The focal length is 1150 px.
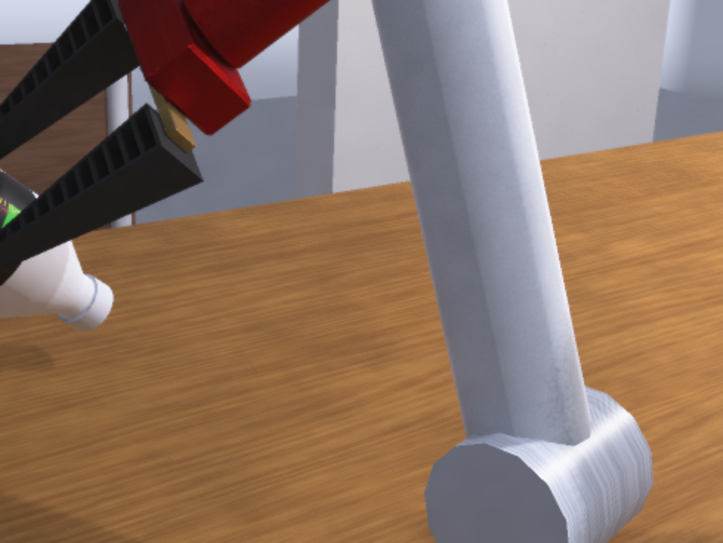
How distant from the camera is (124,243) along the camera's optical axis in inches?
35.12

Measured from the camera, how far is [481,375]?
0.37 m

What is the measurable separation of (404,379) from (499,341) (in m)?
0.32

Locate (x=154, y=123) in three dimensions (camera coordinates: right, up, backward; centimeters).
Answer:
(-9.3, 6.6, -51.4)

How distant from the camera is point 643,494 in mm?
398

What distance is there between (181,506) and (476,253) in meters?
0.25

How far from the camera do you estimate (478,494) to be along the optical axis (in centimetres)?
37.3

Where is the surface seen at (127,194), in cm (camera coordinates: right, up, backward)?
(-10.7, 3.5, -52.6)

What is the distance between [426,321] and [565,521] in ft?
1.36

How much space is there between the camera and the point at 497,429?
374 millimetres

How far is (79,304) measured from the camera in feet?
2.08

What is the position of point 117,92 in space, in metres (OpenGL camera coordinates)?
(-0.316, 0.232, -1.484)

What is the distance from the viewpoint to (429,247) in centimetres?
37.6

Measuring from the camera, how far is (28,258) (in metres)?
0.55

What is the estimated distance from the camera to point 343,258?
88.0 centimetres
